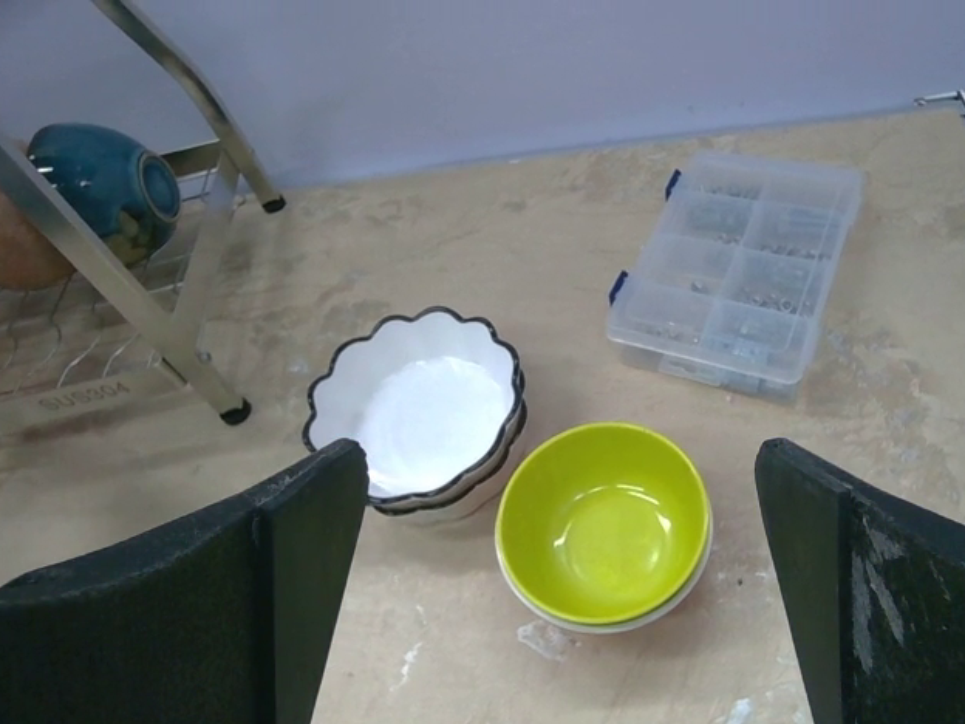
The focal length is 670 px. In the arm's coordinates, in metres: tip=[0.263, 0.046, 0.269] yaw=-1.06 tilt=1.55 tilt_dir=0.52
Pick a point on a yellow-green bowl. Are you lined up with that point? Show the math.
Yellow-green bowl: pixel (602, 519)
Where the gripper would land if lowered vertically: (655, 709)
Offset right in the image ≈ -0.023 m
Offset up in the image ≈ 0.101 m
Image right, in the arm's axes = (cos(yaw), sin(yaw)) = (cos(-1.06), sin(-1.06)) = (0.489, -0.872)
Image up, in the arm's axes = (-sin(yaw), cos(yaw)) = (0.872, 0.489)
Move = offset right × image right + offset up × image up = -0.023 × (0.489, -0.872) + 0.101 × (0.872, 0.489) = (0.077, 0.069) m
Goal = tip + move = (0.263, 0.046) + (0.077, 0.069) = (0.340, 0.115) m
Distance to move = √(0.077² + 0.069²) = 0.103 m
Lined up (within 0.02 m)? 0.103 ≥ 0.02, so no
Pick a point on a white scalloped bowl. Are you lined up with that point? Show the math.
White scalloped bowl: pixel (416, 395)
Where the gripper would land if lowered vertically: (655, 709)
Offset right in the image ≈ -0.148 m
Offset up in the image ≈ 0.199 m
Image right, in the arm's axes = (cos(yaw), sin(yaw)) = (cos(-1.06), sin(-1.06)) = (0.489, -0.872)
Image up, in the arm's axes = (-sin(yaw), cos(yaw)) = (0.872, 0.489)
Move = offset right × image right + offset up × image up = -0.148 × (0.489, -0.872) + 0.199 × (0.872, 0.489) = (0.101, 0.226) m
Goal = tip + move = (0.263, 0.046) + (0.101, 0.226) = (0.364, 0.272) m
Distance to move = √(0.101² + 0.226²) = 0.248 m
Lined up (within 0.02 m)? 0.248 ≥ 0.02, so no
